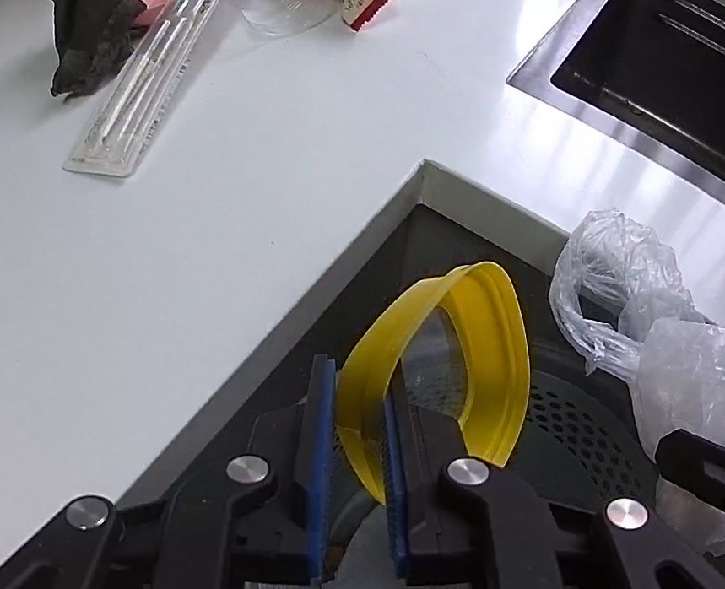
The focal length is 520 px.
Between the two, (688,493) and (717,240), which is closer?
(688,493)

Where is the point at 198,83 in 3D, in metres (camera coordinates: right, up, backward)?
(-0.107, 0.134, -0.303)

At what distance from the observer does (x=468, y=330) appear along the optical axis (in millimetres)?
162

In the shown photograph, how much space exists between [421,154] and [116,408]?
201 mm

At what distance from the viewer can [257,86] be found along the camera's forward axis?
0.994 ft

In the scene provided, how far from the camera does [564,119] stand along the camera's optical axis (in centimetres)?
29.6

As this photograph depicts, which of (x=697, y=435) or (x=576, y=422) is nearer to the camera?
(x=697, y=435)

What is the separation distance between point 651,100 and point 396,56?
464 millimetres

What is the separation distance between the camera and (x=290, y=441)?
91 millimetres

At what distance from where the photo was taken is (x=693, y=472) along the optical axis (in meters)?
0.136

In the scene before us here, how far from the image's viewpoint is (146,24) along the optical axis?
0.302 m

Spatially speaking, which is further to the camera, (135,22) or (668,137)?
(668,137)

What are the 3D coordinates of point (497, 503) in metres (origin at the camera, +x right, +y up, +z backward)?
(0.020, -0.032, -0.073)

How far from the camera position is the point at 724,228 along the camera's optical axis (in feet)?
0.841

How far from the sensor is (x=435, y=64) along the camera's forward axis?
31.9 centimetres

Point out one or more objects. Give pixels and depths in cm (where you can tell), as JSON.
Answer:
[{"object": "counter", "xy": [19, 266], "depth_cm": 23.0}, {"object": "yellow ring", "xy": [441, 350]}, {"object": "toothbrush pack", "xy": [163, 63], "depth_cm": 28.9}]

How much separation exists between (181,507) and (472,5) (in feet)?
1.358

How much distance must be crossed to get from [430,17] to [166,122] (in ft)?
0.700
